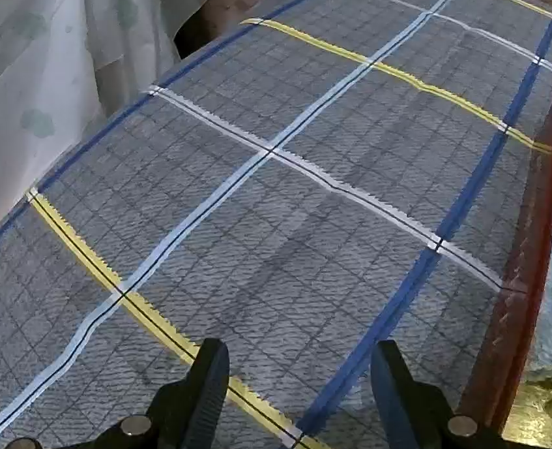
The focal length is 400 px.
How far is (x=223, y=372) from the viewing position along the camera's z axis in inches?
4.50

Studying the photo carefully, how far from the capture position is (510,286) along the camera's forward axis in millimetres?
148

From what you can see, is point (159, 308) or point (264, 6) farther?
point (264, 6)

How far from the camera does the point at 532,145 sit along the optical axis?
0.211m

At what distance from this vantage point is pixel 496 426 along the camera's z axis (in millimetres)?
94

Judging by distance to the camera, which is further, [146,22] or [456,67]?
[146,22]

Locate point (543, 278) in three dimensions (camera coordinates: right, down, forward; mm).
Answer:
(93, 18, 117)

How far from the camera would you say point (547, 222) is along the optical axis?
0.130 m

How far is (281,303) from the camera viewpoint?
0.169m

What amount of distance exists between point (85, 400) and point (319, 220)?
13.8 cm

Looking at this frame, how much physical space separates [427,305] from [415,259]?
0.076ft

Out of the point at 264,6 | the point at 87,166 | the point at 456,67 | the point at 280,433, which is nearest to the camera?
the point at 280,433

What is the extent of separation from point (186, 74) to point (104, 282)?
0.161 metres

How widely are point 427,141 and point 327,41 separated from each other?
0.395 feet

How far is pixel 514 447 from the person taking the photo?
0.067 meters

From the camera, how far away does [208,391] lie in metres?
0.095

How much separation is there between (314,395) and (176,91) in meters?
0.210

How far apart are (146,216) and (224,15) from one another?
2.018 ft

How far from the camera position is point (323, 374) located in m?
0.150

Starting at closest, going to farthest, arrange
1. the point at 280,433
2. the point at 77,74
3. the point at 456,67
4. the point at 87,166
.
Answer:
the point at 280,433 → the point at 87,166 → the point at 456,67 → the point at 77,74

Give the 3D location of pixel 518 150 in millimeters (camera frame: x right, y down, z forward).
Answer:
(148, -47, 210)

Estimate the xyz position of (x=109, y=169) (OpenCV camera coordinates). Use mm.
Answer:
(-100, -33, 223)
